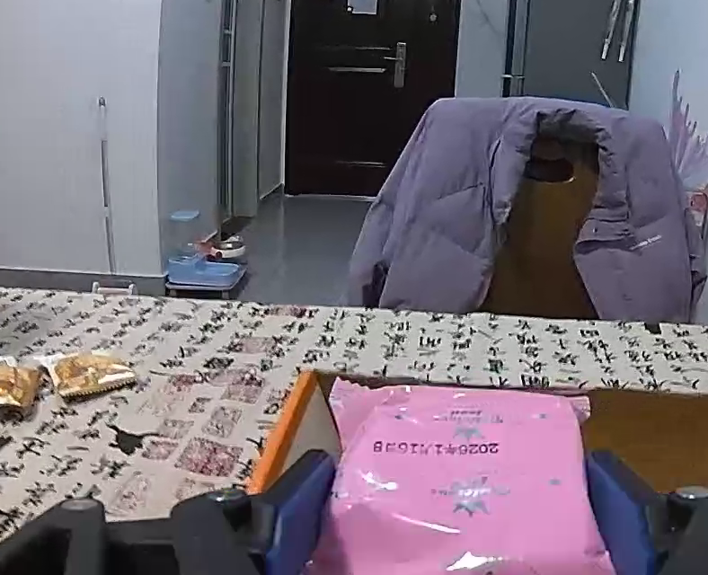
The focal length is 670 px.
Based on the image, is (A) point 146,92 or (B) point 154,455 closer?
(B) point 154,455

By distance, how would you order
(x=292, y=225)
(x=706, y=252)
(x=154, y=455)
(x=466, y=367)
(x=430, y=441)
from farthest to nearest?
1. (x=292, y=225)
2. (x=706, y=252)
3. (x=466, y=367)
4. (x=154, y=455)
5. (x=430, y=441)

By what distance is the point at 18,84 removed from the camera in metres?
2.537

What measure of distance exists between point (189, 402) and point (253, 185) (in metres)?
3.812

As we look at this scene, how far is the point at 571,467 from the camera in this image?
131 millimetres

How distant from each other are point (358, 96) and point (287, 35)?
67.1cm

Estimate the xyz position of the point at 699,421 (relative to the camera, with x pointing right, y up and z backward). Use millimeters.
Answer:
(185, -74, -325)

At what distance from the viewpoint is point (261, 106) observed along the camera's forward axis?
4.168 meters

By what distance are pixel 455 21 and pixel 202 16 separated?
2.098m

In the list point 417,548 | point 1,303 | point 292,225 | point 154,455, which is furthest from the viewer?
point 292,225

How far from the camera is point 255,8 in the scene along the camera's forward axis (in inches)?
149.58

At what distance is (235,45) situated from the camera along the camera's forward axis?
3650mm

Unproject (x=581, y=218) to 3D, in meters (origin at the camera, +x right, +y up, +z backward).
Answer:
(0.394, 0.122, -1.120)

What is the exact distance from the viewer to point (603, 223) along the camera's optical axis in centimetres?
108.0

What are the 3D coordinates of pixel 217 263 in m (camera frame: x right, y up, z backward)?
(-0.586, 0.102, -2.847)

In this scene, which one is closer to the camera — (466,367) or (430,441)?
(430,441)

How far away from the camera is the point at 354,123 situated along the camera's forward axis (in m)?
4.640

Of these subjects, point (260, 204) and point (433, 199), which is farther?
point (260, 204)

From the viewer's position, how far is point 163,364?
1.662ft

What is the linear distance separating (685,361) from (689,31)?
2.000 meters

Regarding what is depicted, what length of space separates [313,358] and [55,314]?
0.270m

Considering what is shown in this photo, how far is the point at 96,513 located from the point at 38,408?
0.392 metres

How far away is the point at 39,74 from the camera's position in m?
2.523
